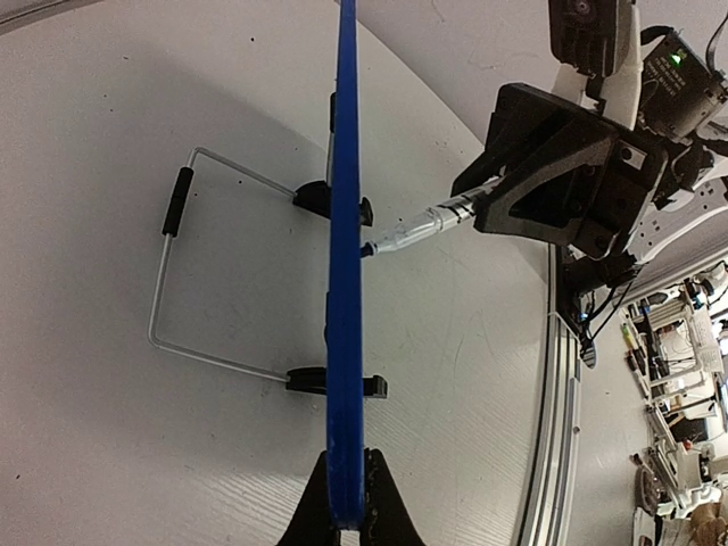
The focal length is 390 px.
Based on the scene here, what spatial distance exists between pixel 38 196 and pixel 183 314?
13.2cm

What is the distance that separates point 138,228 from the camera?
23.4 centimetres

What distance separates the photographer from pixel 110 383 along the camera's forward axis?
7.32 inches

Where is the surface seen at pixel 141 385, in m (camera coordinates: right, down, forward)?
(-0.125, 0.070, 0.197)

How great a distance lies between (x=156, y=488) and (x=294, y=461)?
0.093m

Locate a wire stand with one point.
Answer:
(175,206)

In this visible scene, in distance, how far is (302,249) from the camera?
1.028ft

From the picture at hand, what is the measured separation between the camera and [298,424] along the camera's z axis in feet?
0.814

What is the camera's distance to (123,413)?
0.184 meters

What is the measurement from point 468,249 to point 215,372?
0.350m

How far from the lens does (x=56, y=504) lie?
136 millimetres

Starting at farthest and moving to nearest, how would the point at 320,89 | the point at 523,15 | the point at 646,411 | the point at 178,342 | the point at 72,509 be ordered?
the point at 646,411 > the point at 523,15 > the point at 320,89 > the point at 178,342 > the point at 72,509

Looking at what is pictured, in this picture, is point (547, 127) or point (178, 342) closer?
point (547, 127)

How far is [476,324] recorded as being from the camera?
42.1 centimetres

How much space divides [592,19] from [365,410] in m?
0.291

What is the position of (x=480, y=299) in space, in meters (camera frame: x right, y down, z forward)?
(0.151, 0.040, 0.447)

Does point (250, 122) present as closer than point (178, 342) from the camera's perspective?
No

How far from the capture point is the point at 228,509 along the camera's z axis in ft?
0.638
